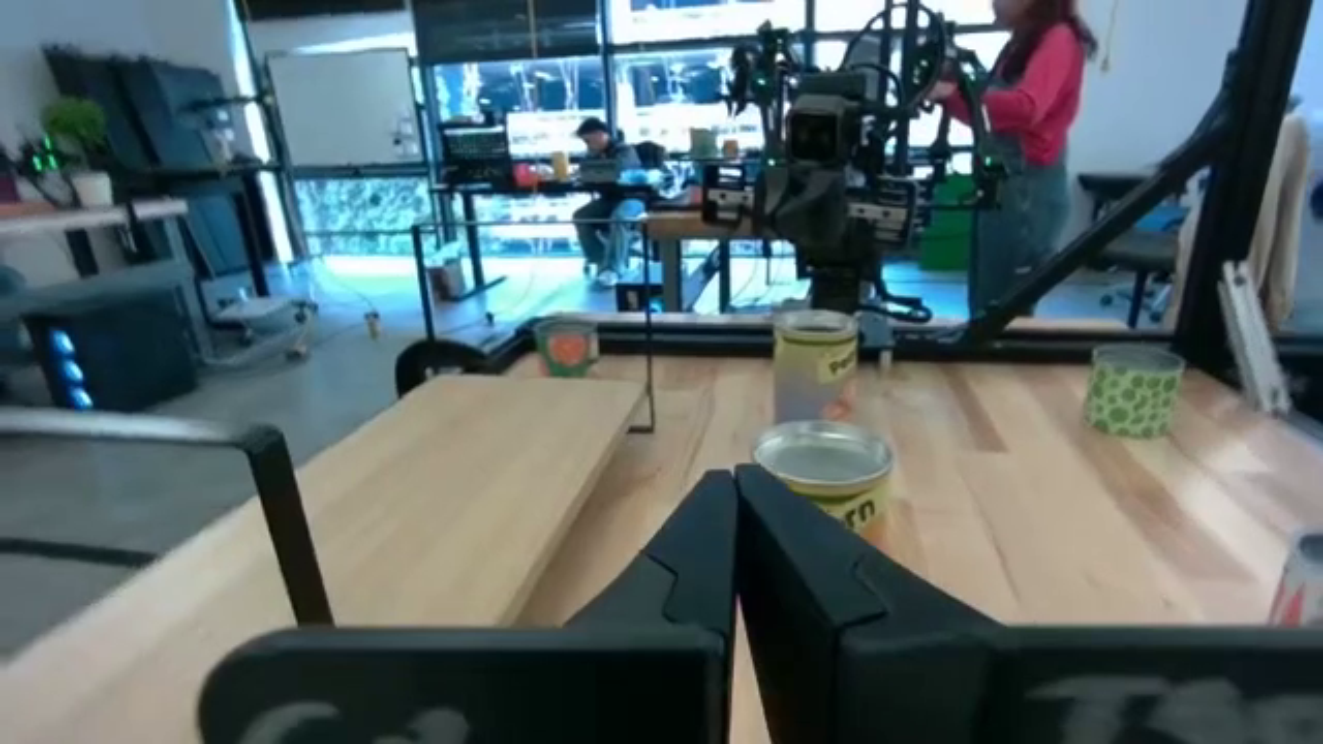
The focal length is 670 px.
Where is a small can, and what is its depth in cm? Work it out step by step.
Position in the image: (815, 358)
Edges: (774, 366), (856, 366)
Apparent size = 856 - 774 = 82 px
Actual size ≈ 6.4 cm
Depth = focal length * actual size / apparent size = 670 * 6.4 / 82 = 52.3 cm
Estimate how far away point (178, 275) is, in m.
3.109
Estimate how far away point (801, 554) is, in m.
0.074
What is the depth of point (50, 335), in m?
2.595
